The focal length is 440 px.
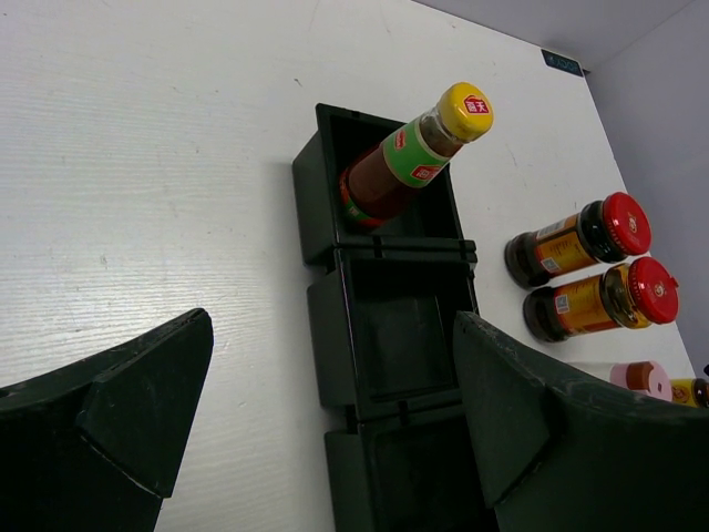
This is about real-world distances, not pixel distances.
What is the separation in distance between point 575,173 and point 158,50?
1.926 ft

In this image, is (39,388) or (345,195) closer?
(39,388)

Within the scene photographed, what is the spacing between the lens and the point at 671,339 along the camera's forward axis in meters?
0.653

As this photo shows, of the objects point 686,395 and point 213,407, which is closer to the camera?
point 213,407

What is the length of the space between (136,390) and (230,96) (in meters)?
0.358

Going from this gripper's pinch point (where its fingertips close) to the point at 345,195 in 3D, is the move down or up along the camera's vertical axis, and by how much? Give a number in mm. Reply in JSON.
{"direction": "up", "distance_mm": 72}

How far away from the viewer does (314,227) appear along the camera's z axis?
35.6 centimetres

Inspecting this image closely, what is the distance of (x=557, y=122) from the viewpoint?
0.677m

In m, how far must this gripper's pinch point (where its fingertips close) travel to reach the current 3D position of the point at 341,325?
0.159

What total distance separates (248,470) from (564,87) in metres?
0.750

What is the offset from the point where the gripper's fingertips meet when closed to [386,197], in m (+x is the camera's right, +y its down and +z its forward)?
(0.034, -0.068, 0.157)

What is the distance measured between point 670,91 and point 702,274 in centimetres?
30.6

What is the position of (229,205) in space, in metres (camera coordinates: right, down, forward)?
(-0.098, -0.055, 0.368)

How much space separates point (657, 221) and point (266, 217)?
0.700 m

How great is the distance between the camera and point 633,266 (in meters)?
0.408

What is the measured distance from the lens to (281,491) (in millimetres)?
321

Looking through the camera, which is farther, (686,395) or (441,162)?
(686,395)

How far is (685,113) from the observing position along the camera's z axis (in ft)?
2.289

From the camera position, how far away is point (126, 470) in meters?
0.094

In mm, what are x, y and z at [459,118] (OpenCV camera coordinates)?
(63, -85, 243)

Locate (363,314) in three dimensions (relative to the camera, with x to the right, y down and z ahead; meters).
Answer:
(0.016, 0.040, 0.397)

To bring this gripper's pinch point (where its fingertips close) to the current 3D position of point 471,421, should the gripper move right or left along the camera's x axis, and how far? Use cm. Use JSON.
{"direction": "right", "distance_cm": 4.1}

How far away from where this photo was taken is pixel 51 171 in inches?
12.12

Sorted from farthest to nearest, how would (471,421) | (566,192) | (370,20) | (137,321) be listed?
(566,192), (370,20), (137,321), (471,421)

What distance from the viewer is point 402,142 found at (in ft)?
0.907

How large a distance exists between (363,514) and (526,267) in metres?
0.332

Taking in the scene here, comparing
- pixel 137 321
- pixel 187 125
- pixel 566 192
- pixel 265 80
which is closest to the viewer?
pixel 137 321
